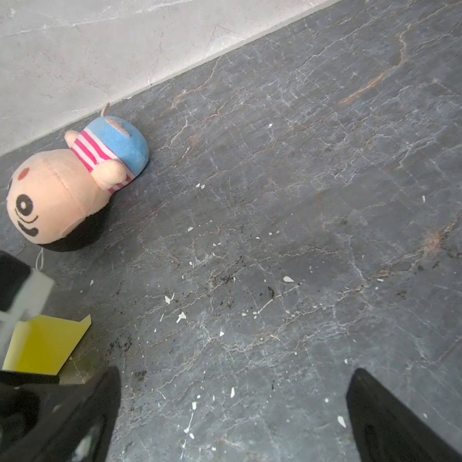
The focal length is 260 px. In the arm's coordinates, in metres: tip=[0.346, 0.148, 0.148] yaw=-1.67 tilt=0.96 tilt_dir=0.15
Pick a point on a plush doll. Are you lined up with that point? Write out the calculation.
Plush doll: at (63, 185)
Where the gripper would land if it went straight down: (287, 371)
Offset right in the image ≈ -0.208 m
Offset up in the image ≈ 0.167 m
Image right, in the arm's axes = (cos(yaw), sin(yaw)) = (cos(-1.67), sin(-1.67)) = (-0.099, -0.995)
Image up, in the arm's axes = (-sin(yaw), cos(yaw)) = (0.995, -0.099)
Move = offset right × image right + offset up × image up = -0.208 × (-0.099, -0.995) + 0.167 × (0.995, -0.099) = (0.187, 0.190) m
Target = tip + move = (0.346, 0.148) + (0.187, 0.190) = (0.533, 0.338) m
Length of the move = √(0.187² + 0.190²) = 0.267 m
Lined up (within 0.02 m)? 0.267 ≥ 0.02, so no
